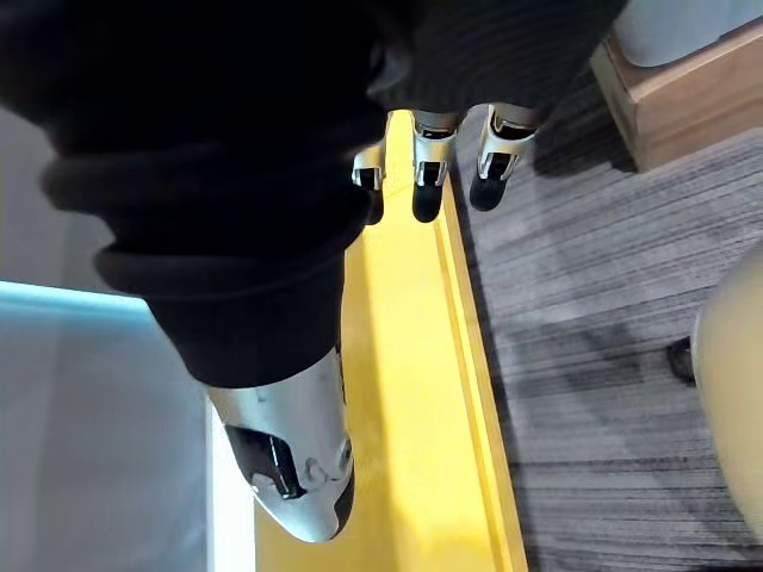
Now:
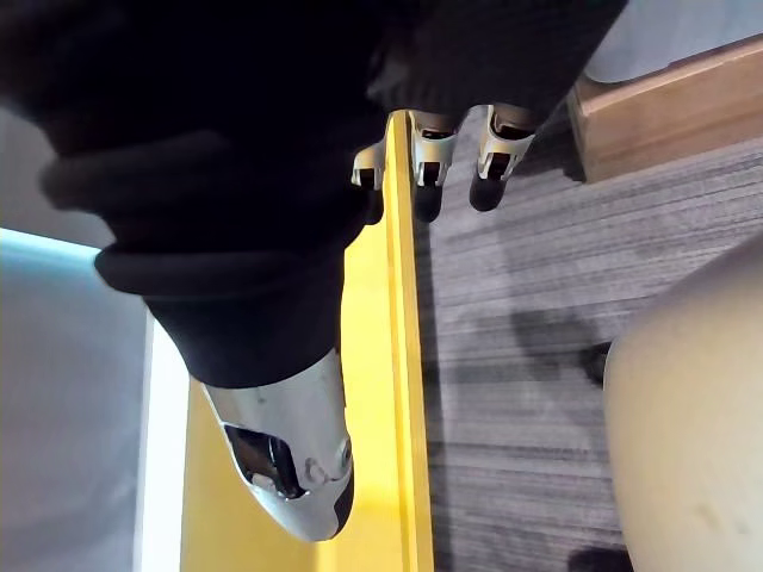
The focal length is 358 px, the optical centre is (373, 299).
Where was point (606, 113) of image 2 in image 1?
[656, 96]
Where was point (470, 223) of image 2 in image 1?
[517, 229]
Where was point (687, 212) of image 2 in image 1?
[757, 187]
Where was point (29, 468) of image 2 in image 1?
[105, 516]
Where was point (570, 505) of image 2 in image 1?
[676, 522]
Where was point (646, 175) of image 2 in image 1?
[704, 156]
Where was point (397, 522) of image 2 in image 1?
[487, 552]
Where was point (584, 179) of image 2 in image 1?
[636, 169]
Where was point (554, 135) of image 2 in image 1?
[598, 129]
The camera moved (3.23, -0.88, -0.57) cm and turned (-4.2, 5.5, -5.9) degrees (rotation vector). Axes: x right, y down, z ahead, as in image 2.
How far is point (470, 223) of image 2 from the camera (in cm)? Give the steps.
Same point in image 1: (517, 229)
Lens distortion: small
With the camera's turn undone = (517, 229) rotated by (4.2, -5.5, 5.9) degrees = (488, 217)
Parallax in x = 488 - 470 = 18 px
Pixels from centre = 488 - 373 = 115 px
Depth = (focal length · move right - pixels from centre · move ahead) / parallax = (358 · 3.23 - 115 · (-0.57)) / 18 = (1156.34 - (-65.55)) / 18 = 1221.89 / 18 = 67.9 cm
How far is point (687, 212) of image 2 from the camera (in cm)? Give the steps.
Same point in image 1: (757, 187)
Lens distortion: too large to triangulate
Depth by eye ≈ 51.6 cm
